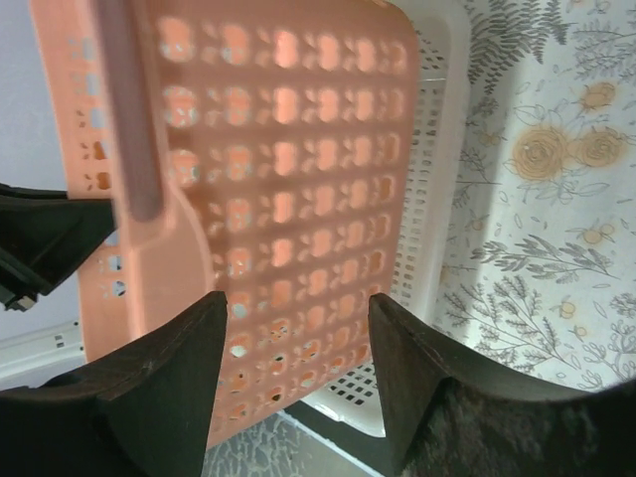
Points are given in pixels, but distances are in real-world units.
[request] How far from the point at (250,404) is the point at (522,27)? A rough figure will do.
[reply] 36 cm
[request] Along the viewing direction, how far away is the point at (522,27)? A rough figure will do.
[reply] 36 cm
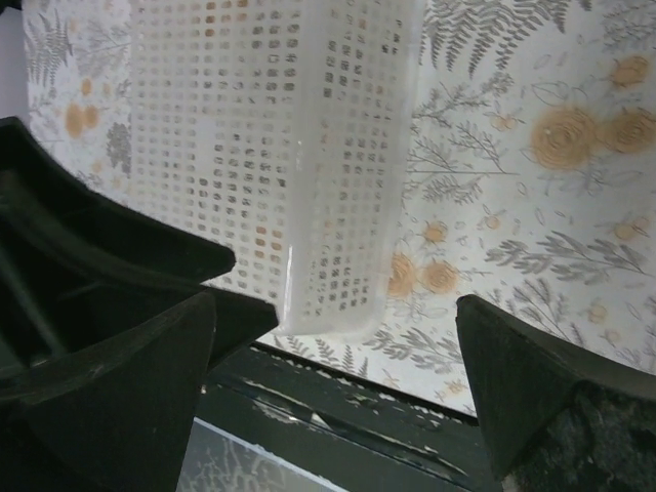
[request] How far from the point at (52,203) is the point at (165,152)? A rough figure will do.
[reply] 36 cm
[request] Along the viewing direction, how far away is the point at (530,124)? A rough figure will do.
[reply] 32 cm
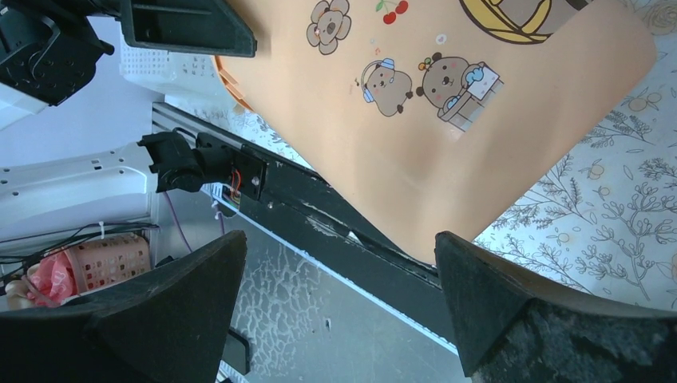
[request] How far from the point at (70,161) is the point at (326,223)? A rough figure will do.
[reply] 35 cm
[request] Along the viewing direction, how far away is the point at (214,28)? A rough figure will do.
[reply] 21 cm
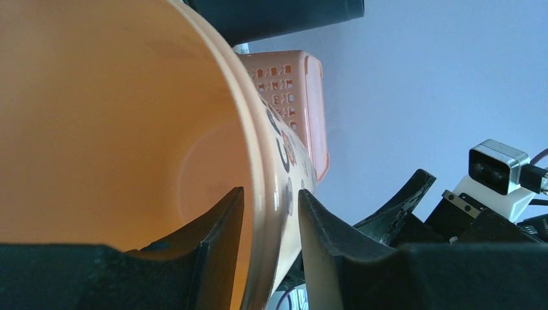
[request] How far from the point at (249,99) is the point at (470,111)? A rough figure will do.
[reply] 66 cm
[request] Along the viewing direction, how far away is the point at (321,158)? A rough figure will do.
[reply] 49 cm
